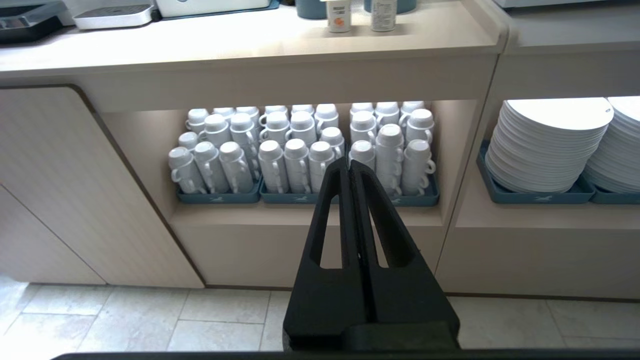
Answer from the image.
> what is distance of the point at column 512, row 265 to the camera
[A] 99.2 cm
[B] 197.7 cm
[C] 49.7 cm
[D] 394.0 cm
A
> what is distance of the point at column 358, row 111 to the camera
[A] 179.6 cm
[B] 24.7 cm
[C] 92.7 cm
[D] 47.9 cm
C
> what is distance of the point at column 17, row 248 to the camera
[A] 248.0 cm
[B] 113.0 cm
[C] 51.5 cm
B
> what is distance of the point at column 252, row 338 to the camera
[A] 413.2 cm
[B] 267.0 cm
[C] 111.5 cm
[D] 172.5 cm
C
